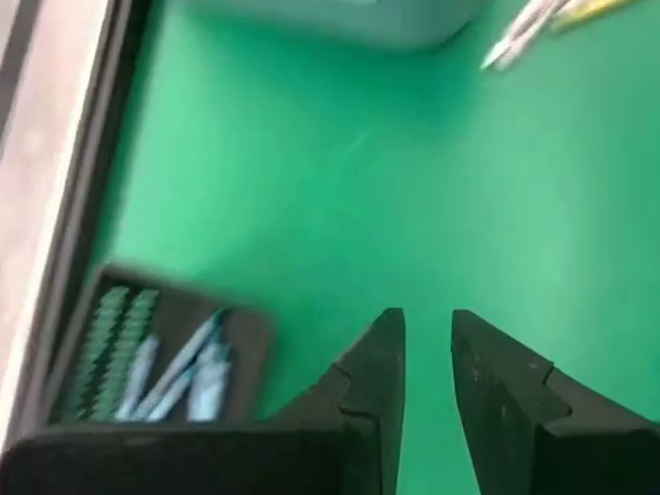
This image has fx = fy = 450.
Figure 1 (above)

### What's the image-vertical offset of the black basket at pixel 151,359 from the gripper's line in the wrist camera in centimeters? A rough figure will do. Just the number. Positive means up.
-11

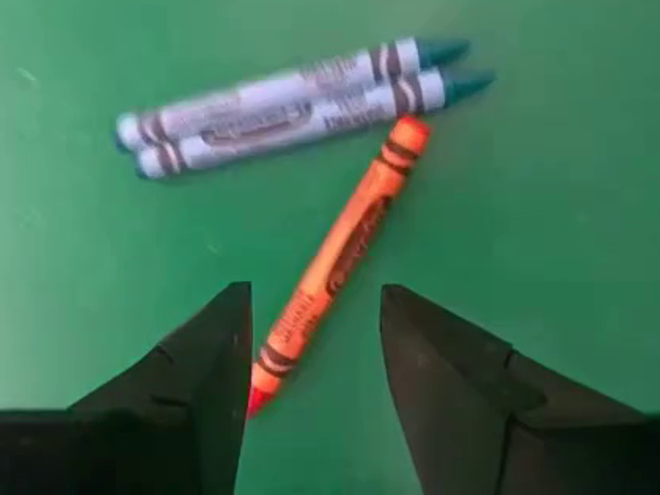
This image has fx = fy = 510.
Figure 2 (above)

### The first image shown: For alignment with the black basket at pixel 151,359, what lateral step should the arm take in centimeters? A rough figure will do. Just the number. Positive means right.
-17

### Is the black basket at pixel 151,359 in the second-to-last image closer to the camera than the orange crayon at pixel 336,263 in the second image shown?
No

